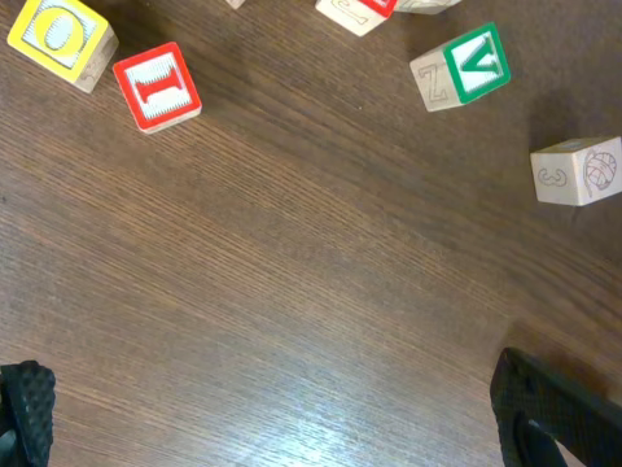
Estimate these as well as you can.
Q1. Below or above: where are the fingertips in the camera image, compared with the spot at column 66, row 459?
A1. above

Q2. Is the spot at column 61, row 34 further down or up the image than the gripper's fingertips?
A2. up

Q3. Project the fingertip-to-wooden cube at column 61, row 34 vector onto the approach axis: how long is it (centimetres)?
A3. 12.1 cm

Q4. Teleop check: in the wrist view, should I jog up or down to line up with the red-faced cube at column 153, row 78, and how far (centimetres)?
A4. up by 5.3 cm

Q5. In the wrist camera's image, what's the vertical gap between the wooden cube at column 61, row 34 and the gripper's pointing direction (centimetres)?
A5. up by 7.0 cm

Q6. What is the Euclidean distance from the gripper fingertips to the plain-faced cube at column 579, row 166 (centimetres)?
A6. 22.6 cm

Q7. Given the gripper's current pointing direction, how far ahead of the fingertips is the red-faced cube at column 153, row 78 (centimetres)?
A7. 12.2 cm

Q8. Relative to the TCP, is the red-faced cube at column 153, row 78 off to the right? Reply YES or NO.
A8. NO

